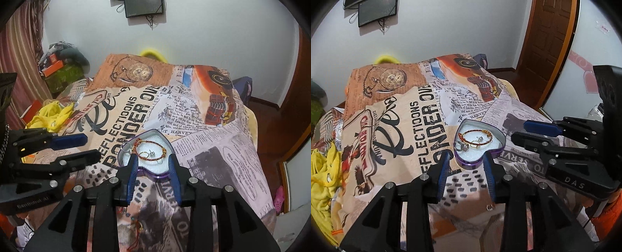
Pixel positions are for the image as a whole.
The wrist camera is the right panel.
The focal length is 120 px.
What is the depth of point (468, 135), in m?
0.237
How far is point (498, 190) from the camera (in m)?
0.065
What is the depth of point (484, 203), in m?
0.166
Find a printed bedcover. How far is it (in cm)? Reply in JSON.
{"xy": [404, 116], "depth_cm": 26.7}
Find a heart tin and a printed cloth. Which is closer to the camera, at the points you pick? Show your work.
Heart tin: at (498, 153), depth: about 21.4 cm
Printed cloth: at (412, 124), depth: about 26.0 cm
Compare the depths: 21.4 < 26.0
Answer: heart tin
